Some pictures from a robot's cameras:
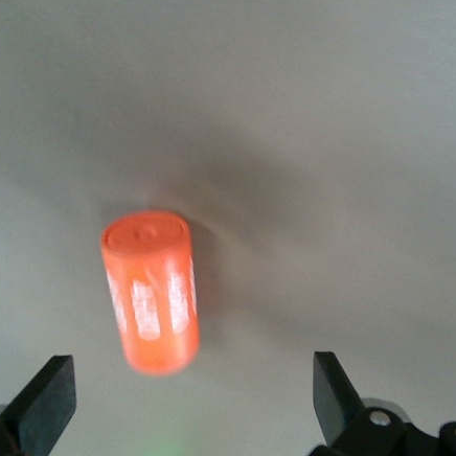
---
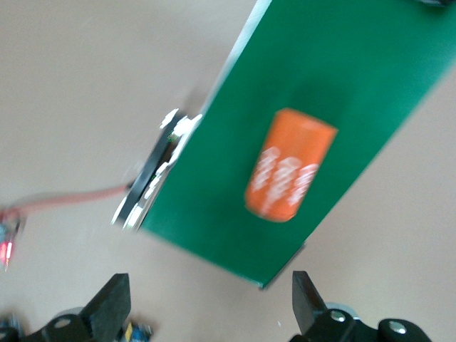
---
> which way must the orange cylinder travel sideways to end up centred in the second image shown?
left
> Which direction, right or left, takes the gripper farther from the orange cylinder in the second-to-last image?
right
